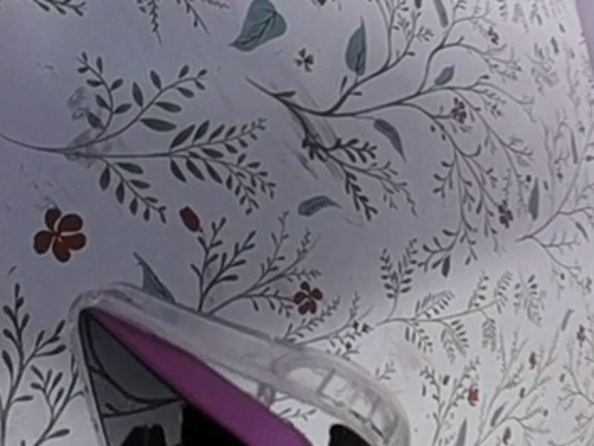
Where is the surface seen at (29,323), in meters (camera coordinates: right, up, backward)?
(-0.079, -0.032, -0.157)

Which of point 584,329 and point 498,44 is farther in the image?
point 584,329

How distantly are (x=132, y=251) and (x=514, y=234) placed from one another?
0.263 m

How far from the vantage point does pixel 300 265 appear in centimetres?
23.1

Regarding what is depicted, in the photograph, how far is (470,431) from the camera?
0.308 metres

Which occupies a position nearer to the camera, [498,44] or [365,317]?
[365,317]

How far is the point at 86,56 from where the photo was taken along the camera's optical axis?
0.575ft

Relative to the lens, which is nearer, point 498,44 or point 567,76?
point 498,44

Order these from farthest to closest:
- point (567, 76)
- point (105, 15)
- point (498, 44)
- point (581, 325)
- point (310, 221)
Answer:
point (567, 76) → point (581, 325) → point (498, 44) → point (310, 221) → point (105, 15)

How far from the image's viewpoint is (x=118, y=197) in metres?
0.181

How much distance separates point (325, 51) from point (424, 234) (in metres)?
0.105

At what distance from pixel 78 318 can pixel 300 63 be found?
14.2 cm

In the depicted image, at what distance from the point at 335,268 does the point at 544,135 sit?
257mm

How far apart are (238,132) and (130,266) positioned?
6.8 centimetres

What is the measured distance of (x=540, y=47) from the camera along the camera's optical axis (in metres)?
0.435

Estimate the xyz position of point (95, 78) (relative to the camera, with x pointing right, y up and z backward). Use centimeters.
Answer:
(-6.7, 4.7, -17.7)

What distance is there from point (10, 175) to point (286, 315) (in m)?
0.117

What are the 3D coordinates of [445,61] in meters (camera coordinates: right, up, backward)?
(0.089, 0.094, -0.324)

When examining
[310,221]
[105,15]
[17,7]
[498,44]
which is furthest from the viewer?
[498,44]

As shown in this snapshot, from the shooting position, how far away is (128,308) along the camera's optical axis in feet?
0.588

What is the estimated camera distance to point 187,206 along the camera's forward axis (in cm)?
19.8

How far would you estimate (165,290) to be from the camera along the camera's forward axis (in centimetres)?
18.9

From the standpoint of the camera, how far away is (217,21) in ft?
0.701
